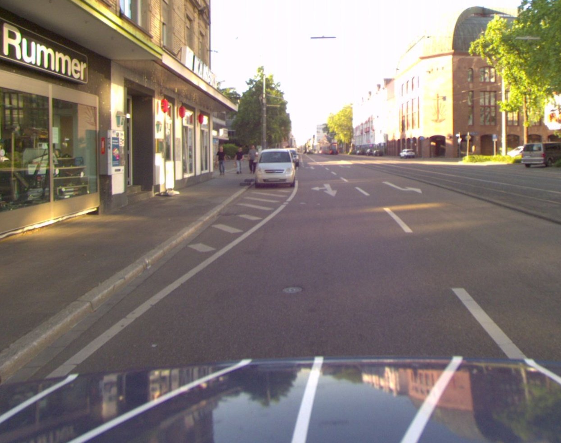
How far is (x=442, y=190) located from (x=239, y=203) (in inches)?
288

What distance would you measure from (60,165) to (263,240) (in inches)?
192

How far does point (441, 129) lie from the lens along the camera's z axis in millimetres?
59991

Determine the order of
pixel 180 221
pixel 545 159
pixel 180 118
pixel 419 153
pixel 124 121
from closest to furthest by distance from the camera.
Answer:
pixel 180 221, pixel 124 121, pixel 180 118, pixel 545 159, pixel 419 153

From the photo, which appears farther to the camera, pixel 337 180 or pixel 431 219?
pixel 337 180

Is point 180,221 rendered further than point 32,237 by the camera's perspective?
Yes

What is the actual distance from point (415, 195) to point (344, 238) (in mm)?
6715

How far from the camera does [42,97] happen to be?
24.5 ft

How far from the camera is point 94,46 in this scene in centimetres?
803

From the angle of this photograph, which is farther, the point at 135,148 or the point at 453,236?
the point at 135,148

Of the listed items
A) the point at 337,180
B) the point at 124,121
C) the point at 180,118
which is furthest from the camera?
the point at 337,180

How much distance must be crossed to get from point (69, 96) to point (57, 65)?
0.89 m

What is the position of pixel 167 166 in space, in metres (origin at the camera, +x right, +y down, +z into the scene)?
(-3.60, -1.85, 13.54)

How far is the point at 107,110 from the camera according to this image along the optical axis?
992 cm

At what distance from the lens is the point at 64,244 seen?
24.7 ft

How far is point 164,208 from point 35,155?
441cm

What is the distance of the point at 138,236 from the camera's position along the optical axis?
817 centimetres

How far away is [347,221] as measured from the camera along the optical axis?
930 cm

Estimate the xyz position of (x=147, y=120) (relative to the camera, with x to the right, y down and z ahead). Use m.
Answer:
(-4.10, -3.20, 12.90)

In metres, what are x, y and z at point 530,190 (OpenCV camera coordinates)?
(8.53, -1.02, 13.21)

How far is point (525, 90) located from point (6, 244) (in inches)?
1720

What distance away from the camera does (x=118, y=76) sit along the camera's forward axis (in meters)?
10.5

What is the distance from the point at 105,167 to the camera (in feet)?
31.0
